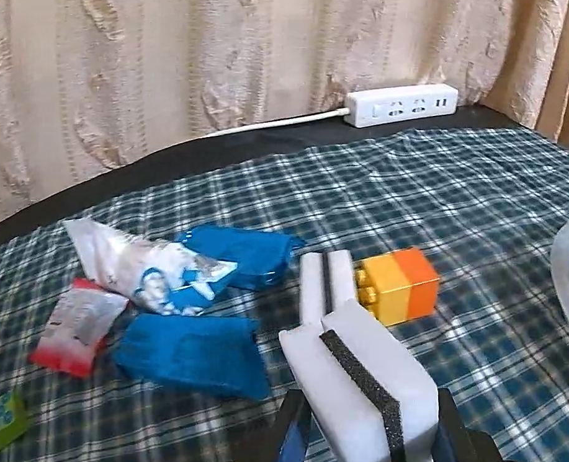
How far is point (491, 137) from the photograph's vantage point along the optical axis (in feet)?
1.519

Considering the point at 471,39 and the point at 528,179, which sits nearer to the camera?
the point at 528,179

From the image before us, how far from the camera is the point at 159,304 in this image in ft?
0.710

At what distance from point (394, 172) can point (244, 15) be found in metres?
0.260

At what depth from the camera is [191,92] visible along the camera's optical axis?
0.447m

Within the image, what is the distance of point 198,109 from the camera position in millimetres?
464

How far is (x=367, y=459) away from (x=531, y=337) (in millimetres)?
174

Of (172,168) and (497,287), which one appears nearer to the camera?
(497,287)

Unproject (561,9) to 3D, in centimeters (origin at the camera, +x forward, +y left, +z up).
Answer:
(40.1, -38.0, 37.0)

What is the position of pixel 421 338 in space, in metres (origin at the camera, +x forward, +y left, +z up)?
(0.208, -0.080, -0.063)

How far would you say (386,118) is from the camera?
19.85 inches

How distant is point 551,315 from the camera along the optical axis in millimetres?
206

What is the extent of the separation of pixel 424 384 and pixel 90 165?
0.492 metres

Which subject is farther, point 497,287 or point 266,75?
point 266,75

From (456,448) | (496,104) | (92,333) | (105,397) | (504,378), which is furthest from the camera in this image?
(496,104)

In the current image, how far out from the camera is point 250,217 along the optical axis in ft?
1.108

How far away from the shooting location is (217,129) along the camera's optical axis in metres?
0.490

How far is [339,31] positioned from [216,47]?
158mm

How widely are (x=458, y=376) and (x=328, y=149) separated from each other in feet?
1.034

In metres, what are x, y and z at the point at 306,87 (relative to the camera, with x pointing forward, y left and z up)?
(0.494, -0.022, 0.194)

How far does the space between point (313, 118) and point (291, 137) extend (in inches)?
1.62

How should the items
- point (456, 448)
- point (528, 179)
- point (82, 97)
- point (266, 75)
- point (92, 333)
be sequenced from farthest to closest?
1. point (266, 75)
2. point (82, 97)
3. point (528, 179)
4. point (92, 333)
5. point (456, 448)

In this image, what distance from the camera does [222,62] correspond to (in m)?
0.433
